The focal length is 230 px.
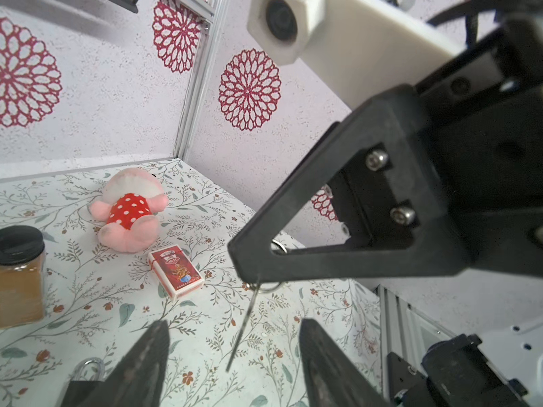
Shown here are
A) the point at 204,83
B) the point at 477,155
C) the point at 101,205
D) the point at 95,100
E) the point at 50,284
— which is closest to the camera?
the point at 477,155

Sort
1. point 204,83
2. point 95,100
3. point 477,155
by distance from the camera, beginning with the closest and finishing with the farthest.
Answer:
point 477,155
point 95,100
point 204,83

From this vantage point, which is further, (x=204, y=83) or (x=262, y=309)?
(x=204, y=83)

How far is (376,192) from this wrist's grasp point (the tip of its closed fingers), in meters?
0.079

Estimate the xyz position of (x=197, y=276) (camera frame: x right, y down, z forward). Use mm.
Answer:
(-128, 115, 370)

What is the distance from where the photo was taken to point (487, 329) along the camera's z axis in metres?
0.615

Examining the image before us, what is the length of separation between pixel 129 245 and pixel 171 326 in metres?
0.140

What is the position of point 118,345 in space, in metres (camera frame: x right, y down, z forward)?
(-0.188, 0.164, 0.255)

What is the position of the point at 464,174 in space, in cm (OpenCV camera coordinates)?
(6.5, -0.9, 9.0)

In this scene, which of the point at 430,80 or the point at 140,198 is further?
the point at 140,198

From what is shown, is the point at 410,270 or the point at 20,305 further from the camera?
the point at 20,305

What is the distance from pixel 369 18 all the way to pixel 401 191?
0.065 metres

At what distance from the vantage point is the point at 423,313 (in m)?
0.652

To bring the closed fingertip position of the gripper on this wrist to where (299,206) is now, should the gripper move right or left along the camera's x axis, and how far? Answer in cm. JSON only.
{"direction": "right", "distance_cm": 2.6}

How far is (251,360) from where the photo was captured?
32.7 cm

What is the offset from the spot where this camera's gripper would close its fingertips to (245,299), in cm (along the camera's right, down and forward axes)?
(-3.3, 11.2, 31.3)

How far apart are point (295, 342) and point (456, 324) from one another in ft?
1.562

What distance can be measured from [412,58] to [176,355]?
349 millimetres

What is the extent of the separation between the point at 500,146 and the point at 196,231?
48.0 centimetres

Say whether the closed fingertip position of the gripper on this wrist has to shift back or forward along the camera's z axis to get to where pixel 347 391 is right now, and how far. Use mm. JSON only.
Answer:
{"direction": "back", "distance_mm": 30}

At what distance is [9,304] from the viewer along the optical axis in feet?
0.641

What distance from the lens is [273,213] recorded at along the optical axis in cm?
9.0

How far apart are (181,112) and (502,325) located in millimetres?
982

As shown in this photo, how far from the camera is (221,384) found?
0.283 m

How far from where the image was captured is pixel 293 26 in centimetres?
10.7

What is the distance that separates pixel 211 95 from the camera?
0.715m

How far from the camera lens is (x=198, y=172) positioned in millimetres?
731
